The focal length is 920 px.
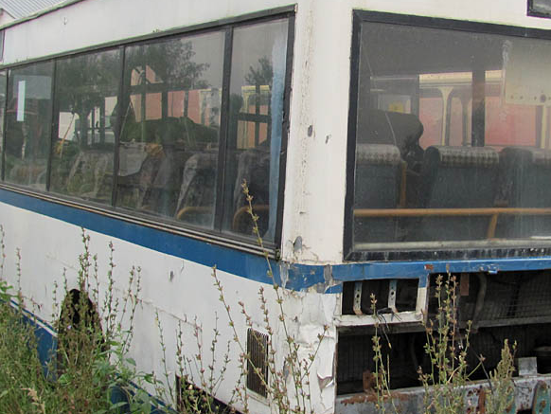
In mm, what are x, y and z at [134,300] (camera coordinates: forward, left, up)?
(5029, 758, -507)

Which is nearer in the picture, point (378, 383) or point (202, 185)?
point (378, 383)

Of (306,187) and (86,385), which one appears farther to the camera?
(86,385)

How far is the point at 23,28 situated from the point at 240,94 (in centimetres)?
411

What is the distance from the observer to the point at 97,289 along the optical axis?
5688 mm

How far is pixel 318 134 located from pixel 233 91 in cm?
77

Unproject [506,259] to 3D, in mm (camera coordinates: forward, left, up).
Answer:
(4136, -1054, -237)

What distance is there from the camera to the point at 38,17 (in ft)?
24.1

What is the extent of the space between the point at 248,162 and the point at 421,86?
84cm

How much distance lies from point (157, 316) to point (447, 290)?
189 centimetres

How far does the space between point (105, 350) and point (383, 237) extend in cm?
204

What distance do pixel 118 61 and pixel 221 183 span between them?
5.29ft

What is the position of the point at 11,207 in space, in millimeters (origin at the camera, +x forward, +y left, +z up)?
(7759, 2174, -1)

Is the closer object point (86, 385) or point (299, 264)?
point (299, 264)

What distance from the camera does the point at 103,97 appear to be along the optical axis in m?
5.86

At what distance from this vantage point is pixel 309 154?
3692mm

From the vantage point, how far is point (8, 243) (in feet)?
25.8

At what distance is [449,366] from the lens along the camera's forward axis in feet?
14.0

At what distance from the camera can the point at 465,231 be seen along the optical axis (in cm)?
412

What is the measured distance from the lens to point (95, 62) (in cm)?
603

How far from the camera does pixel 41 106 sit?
7138mm
